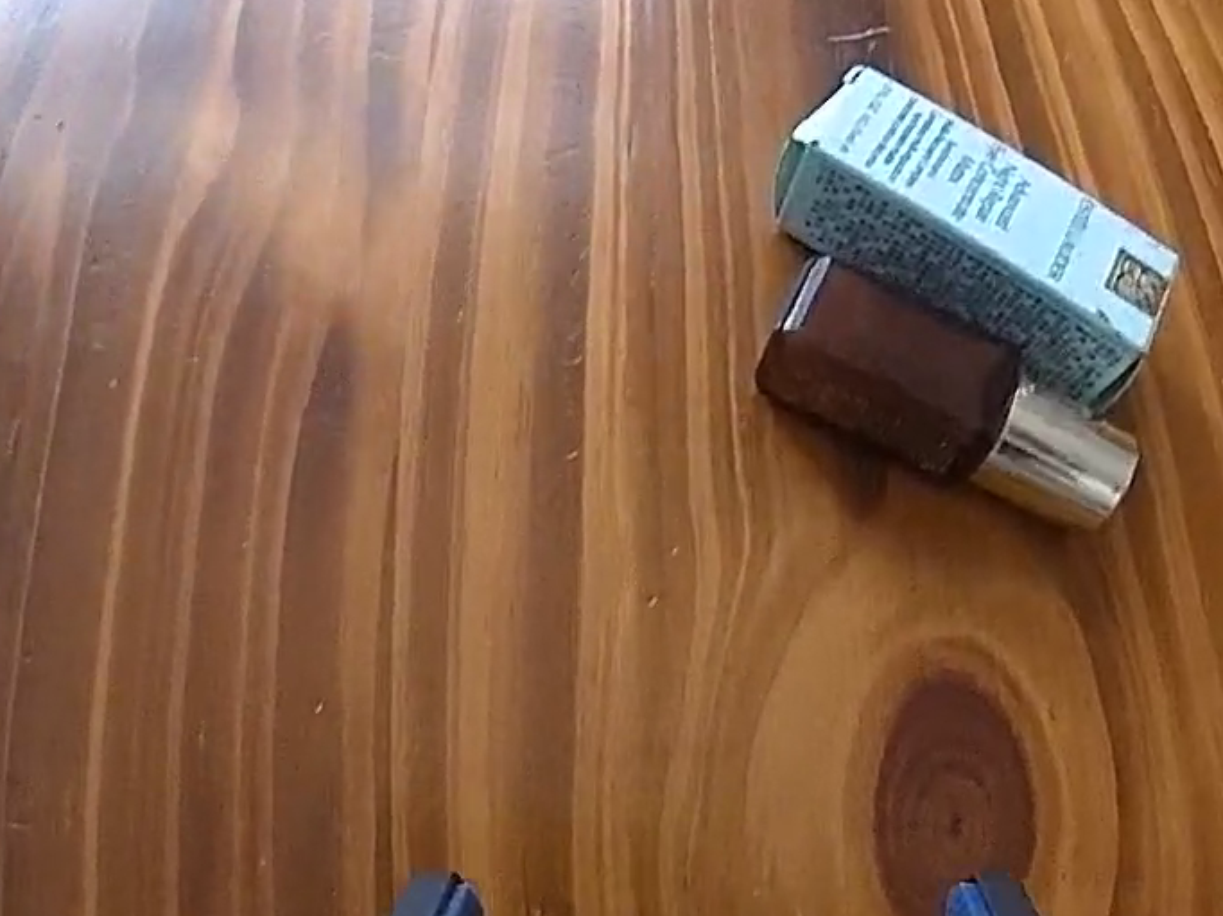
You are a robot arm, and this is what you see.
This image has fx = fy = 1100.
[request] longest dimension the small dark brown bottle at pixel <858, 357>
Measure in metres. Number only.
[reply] 0.058
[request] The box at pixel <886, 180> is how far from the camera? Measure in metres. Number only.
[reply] 0.159
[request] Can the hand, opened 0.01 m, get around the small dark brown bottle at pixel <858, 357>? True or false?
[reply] false
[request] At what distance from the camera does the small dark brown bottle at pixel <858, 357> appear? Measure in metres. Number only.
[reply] 0.156
